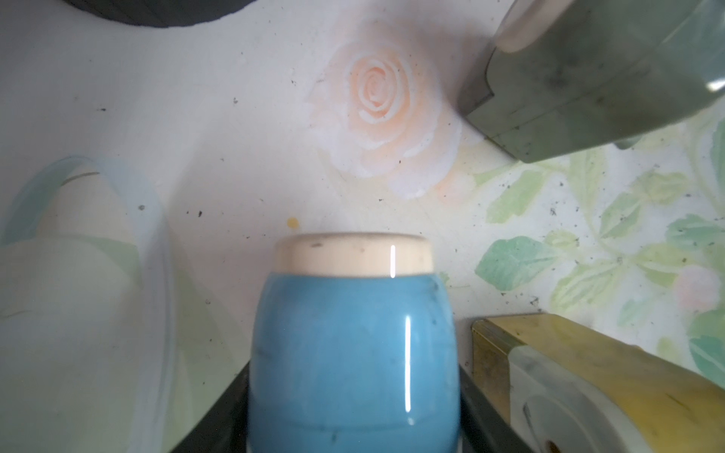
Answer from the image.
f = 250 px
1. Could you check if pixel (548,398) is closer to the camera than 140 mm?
yep
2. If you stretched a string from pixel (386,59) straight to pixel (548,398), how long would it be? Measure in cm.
17.1 cm
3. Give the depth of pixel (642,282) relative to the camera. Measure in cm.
17.2 cm
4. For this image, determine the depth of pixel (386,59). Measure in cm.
15.0 cm
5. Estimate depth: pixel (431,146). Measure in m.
0.154 m
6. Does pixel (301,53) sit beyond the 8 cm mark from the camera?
yep
